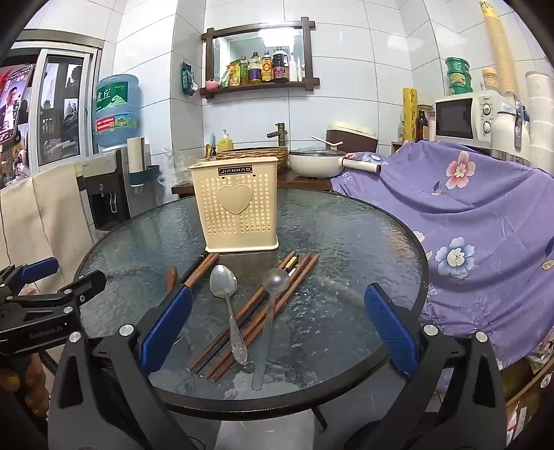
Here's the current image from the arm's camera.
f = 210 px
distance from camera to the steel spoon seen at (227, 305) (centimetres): 24.0
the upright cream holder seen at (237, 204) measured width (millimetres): 132
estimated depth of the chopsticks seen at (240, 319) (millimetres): 218
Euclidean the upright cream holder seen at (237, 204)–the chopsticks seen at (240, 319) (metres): 0.187
